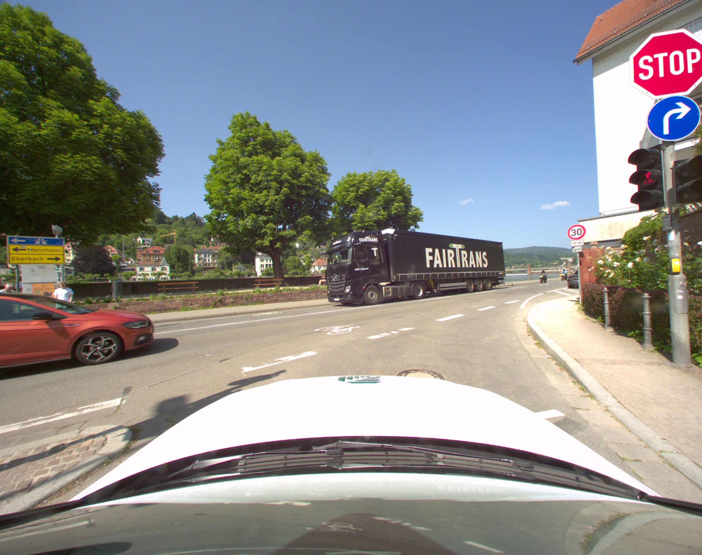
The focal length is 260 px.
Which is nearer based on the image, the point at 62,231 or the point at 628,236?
the point at 628,236

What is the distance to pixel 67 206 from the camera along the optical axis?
42.9 ft

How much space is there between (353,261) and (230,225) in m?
12.7

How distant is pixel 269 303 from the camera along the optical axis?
16.3 metres

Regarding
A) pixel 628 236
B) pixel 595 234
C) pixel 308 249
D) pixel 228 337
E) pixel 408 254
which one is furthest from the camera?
pixel 308 249

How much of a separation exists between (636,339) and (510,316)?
13.6 ft

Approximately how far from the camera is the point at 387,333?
6700 mm

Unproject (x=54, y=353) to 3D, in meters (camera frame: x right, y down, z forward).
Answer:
(-5.41, 1.38, 4.72)

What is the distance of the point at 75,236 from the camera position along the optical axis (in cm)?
1836

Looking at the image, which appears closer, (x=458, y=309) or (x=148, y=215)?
(x=458, y=309)

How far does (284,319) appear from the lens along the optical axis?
30.6 ft

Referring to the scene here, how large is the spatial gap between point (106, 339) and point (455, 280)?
60.6 feet

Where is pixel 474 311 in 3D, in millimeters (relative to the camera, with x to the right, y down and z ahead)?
(4441, 1314, 9870)

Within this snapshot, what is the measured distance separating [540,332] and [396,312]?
5.25 meters

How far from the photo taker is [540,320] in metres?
7.00

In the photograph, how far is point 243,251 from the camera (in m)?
25.9

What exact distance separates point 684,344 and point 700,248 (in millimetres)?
2946

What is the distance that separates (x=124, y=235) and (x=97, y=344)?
1814 centimetres

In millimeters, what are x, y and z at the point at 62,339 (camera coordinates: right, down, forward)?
(-5388, 1161, 4825)

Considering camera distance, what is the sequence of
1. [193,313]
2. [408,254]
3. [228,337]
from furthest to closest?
[408,254] → [193,313] → [228,337]

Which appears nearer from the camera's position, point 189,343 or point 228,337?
point 189,343

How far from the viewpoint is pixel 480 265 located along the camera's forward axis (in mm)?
20119

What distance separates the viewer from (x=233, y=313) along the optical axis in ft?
40.9
